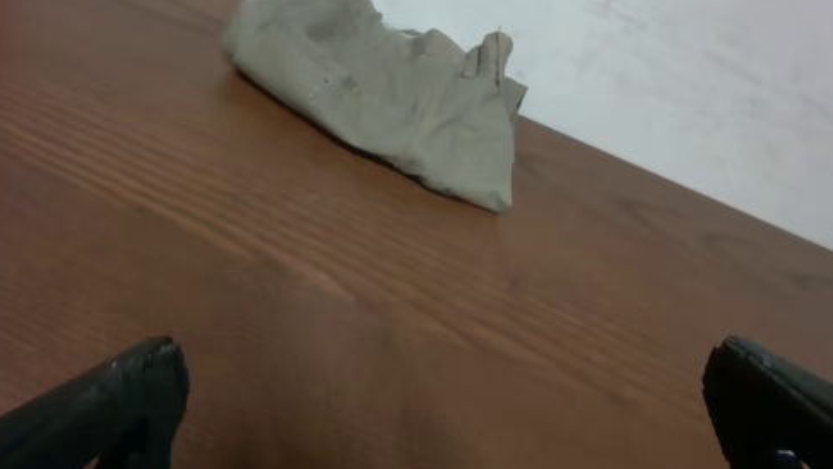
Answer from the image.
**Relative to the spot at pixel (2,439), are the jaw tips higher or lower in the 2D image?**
Higher

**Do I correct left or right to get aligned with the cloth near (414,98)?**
Left

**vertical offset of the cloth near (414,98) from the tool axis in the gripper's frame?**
Down 7.7 centimeters

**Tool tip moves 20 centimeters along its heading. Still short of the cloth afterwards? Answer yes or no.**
Yes

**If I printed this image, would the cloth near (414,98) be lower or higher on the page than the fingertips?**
Higher

